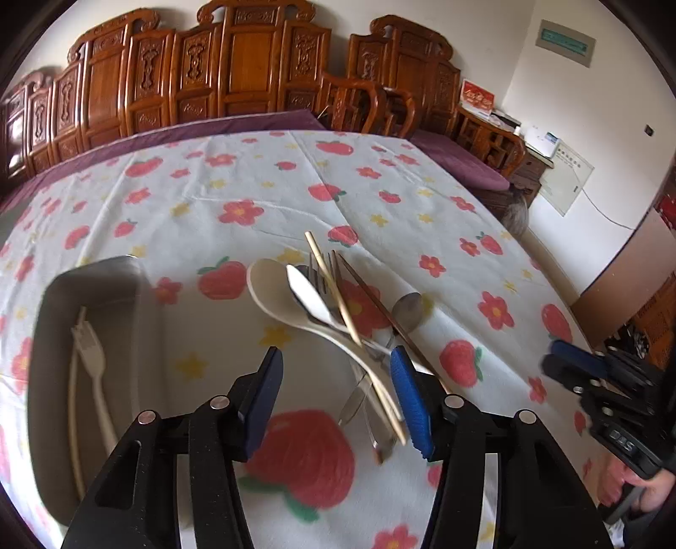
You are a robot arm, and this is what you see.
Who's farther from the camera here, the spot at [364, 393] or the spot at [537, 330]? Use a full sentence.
Out of the spot at [364, 393] and the spot at [537, 330], the one further from the camera is the spot at [537, 330].

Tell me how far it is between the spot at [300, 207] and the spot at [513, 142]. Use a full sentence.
Between the spot at [300, 207] and the spot at [513, 142], the distance is 1232mm.

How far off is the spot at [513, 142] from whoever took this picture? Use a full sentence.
The z-distance from the camera to the spot at [513, 142] is 899mm.

